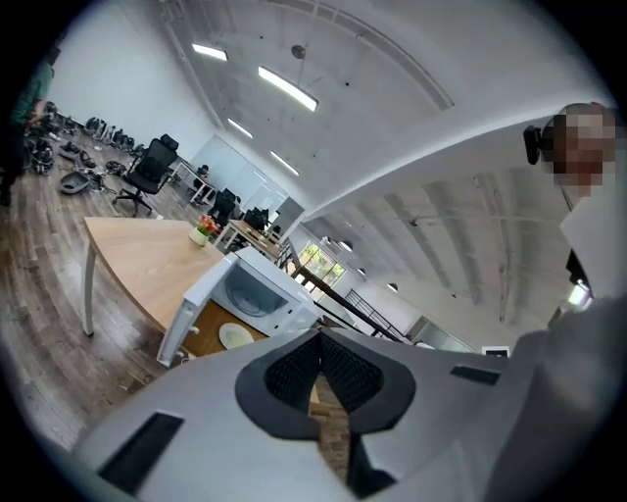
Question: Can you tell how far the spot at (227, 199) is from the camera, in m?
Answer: Looks like 2.556 m.

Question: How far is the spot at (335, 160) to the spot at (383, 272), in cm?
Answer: It comes to 538.7 cm.

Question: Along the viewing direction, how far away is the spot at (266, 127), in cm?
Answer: 402.7 cm or so.

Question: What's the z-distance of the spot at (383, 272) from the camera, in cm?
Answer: The depth is 675.4 cm.

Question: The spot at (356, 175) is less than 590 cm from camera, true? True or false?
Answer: True

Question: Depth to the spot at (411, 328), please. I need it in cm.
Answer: Its depth is about 559.4 cm.

